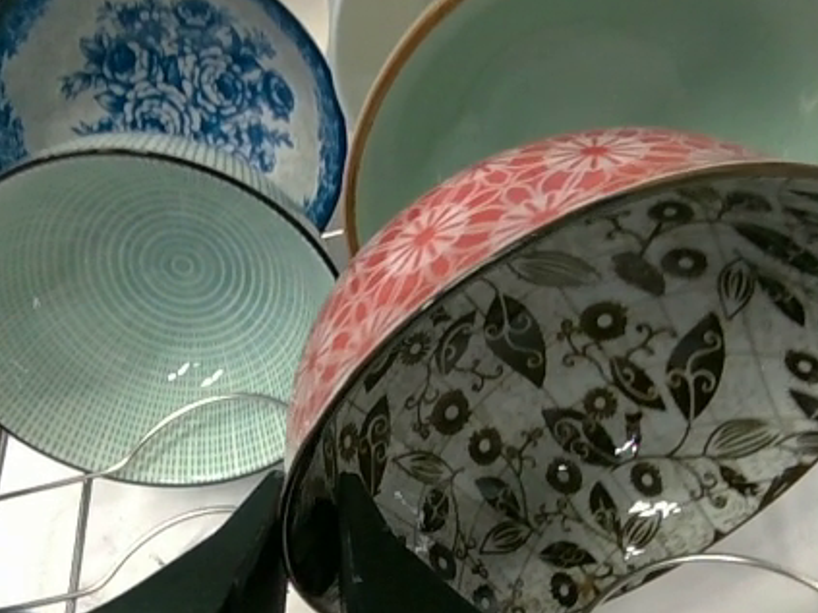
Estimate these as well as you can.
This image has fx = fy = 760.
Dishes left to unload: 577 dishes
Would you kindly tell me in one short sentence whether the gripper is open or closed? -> The gripper is partly open, with its dark fingertips apart.
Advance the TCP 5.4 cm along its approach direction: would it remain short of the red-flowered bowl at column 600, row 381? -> Nope.
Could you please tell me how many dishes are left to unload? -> 577 dishes
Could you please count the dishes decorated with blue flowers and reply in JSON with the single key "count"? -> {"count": 1}
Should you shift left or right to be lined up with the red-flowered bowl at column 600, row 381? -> My answer: right.
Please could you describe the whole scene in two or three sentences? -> Several patterned dishes stand close together in a wire rack over a pale surface. In front is a bowl with a red and white floral outside and a dark leaf and flower design inside, with a pale green ringed bowl to its left. Behind them are a blue and white floral dish and a plain green dish with a brown rim, and dark gripper fingers show at the bottom edge.
